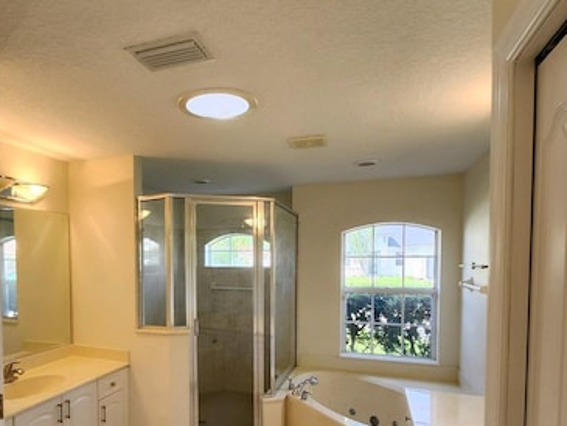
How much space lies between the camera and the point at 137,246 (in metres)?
2.85

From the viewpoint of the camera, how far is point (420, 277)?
4.28m

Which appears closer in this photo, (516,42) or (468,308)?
(516,42)

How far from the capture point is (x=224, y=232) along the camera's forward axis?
322 cm

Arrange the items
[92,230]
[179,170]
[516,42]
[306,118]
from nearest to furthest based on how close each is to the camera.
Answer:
[516,42], [306,118], [92,230], [179,170]

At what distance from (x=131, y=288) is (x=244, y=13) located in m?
2.12

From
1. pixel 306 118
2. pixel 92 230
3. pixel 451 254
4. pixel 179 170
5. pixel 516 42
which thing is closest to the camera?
pixel 516 42

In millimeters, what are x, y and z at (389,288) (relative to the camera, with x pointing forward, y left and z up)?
(4316, -1064, -833)

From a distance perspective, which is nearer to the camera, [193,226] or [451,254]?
[193,226]

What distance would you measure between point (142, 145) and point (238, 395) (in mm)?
2153

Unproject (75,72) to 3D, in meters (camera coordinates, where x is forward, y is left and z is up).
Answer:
(1.67, 0.91, 0.59)

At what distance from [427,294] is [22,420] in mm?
3747

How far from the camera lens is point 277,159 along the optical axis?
130 inches

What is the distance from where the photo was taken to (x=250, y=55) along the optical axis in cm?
166

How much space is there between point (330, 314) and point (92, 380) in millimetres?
2604

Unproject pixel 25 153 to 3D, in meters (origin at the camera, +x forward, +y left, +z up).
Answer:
(2.58, 1.81, 0.42)

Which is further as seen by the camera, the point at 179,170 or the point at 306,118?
the point at 179,170

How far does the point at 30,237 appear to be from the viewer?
2604mm

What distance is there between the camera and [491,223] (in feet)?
3.55

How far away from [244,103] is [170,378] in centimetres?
199

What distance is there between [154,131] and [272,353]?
2.08 metres

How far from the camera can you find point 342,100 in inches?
85.9

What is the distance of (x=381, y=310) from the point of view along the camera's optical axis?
431cm
